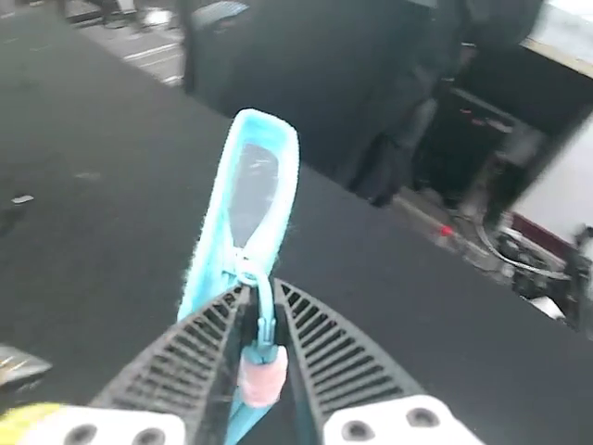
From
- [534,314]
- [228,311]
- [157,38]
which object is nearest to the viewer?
[228,311]

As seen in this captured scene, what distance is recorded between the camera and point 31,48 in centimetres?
53.6

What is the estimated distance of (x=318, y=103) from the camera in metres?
0.689

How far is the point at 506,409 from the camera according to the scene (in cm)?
35.5

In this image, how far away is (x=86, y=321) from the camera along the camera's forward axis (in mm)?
321

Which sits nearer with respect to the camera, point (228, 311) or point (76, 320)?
point (228, 311)

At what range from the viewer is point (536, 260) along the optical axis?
1516mm

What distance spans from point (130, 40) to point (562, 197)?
1.928 m

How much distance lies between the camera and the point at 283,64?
67.7 centimetres

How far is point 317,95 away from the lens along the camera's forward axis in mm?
683

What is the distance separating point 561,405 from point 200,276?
371 millimetres

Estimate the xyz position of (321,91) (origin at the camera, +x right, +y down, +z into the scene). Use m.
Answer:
(0.027, -0.213, 0.678)

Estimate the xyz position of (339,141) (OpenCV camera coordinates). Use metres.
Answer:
(0.062, -0.142, 0.729)

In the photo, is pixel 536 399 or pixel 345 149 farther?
pixel 345 149

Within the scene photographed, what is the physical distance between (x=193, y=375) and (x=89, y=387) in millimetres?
249

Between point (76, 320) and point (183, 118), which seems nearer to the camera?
point (76, 320)

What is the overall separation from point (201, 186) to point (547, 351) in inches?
15.08

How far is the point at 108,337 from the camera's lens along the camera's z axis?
317 mm

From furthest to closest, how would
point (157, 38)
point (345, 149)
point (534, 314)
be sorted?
point (157, 38), point (345, 149), point (534, 314)

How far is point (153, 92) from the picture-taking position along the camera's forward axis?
1.753 feet

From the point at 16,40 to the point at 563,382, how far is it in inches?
29.26

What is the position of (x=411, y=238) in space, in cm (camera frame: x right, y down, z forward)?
(12.0, 1.8, 46.6)

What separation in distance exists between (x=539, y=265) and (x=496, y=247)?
0.154 meters
